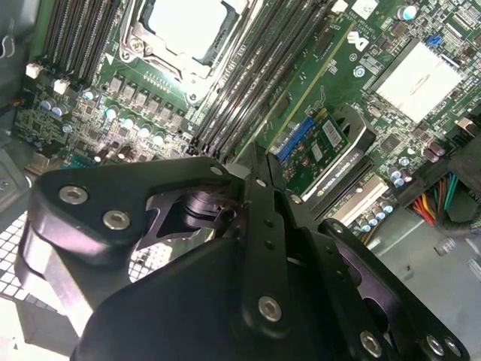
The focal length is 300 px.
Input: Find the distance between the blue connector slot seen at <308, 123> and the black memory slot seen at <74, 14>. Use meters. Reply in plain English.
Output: roughly 0.182m
